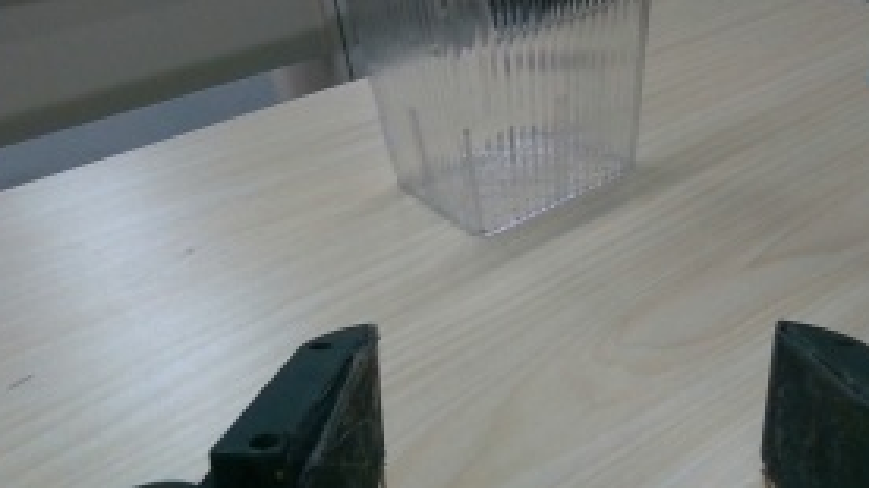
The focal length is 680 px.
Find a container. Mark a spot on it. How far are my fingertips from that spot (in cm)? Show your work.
Where the fingertips would meet: at (584, 359), depth ≈ 11.2 cm
Container: at (502, 77), depth ≈ 26.3 cm
Forward = object depth - fingertip depth = 26.3 - 11.2 = 15.1 cm
Right of the fingertips ≈ -1.7 cm
Down from the fingertips ≈ -10.0 cm
Total distance = sqrt(forward^2 + right^2 + down^2) = sqrt(15.1^2 + (-1.7)^2 + (-10.0)^2) = 18.2 cm
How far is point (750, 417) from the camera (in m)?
0.211
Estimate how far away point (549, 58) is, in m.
0.272
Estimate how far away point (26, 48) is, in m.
1.169
